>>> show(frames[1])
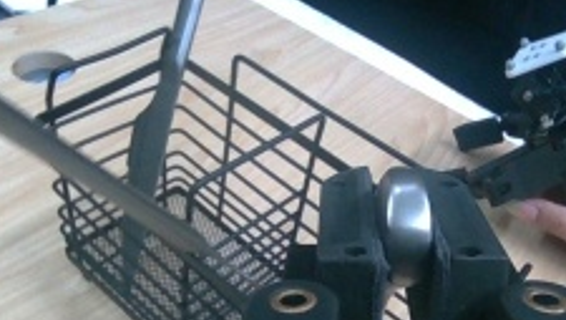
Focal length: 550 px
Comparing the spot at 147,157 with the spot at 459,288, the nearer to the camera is the spot at 459,288.
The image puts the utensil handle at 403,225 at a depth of 8.6 centimetres.
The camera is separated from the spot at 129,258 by 30.0 centimetres.
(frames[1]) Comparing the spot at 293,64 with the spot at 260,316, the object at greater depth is the spot at 293,64.
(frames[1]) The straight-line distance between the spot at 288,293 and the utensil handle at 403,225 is 2.4 centimetres.
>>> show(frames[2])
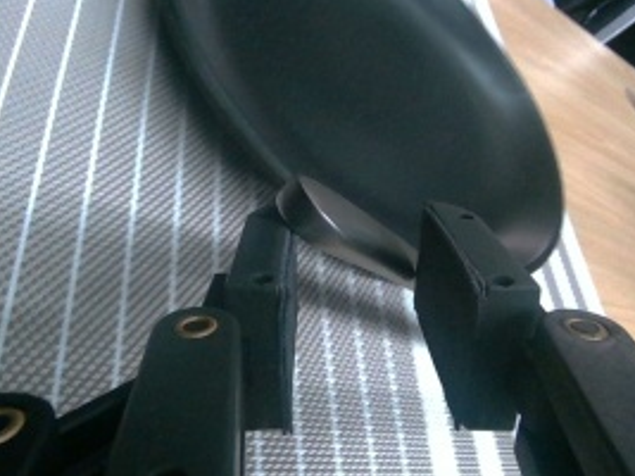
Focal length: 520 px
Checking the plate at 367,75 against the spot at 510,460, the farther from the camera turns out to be the plate at 367,75.
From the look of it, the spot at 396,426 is 16.6 centimetres from the camera.
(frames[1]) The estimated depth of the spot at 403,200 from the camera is 8.8 centimetres.
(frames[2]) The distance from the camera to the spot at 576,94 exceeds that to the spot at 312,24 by 20.9 centimetres.
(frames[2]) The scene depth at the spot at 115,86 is 16.3 centimetres.
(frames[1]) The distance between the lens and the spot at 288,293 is 7.2 centimetres.
